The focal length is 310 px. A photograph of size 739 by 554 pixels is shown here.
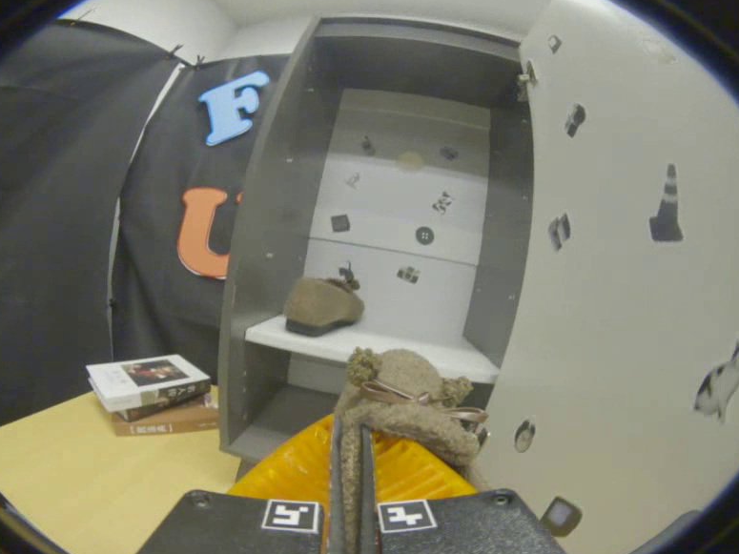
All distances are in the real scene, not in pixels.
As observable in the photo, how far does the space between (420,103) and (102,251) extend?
43.31 inches

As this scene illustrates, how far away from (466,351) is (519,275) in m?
0.171

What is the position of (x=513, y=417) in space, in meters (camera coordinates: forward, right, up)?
(0.268, 0.153, -0.161)

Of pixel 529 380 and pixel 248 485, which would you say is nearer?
pixel 248 485

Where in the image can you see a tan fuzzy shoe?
(410, 402)

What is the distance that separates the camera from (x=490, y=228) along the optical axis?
56.7 cm

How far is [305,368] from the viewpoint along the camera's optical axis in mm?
620

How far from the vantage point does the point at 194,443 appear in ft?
1.553

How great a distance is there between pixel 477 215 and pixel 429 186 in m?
0.121

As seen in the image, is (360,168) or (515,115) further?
(360,168)

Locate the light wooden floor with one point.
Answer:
(99, 483)

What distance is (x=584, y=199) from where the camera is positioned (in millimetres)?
234

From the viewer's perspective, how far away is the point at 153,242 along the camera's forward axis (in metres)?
0.815

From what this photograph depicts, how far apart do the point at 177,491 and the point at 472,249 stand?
29.94 inches

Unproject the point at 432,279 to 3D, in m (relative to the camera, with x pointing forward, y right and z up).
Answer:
(0.624, 0.127, -0.005)

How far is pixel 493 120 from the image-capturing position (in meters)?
0.595

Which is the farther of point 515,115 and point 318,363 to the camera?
point 318,363

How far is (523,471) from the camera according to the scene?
0.201m

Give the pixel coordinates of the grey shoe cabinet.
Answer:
[276, 236]

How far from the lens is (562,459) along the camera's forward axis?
0.161m
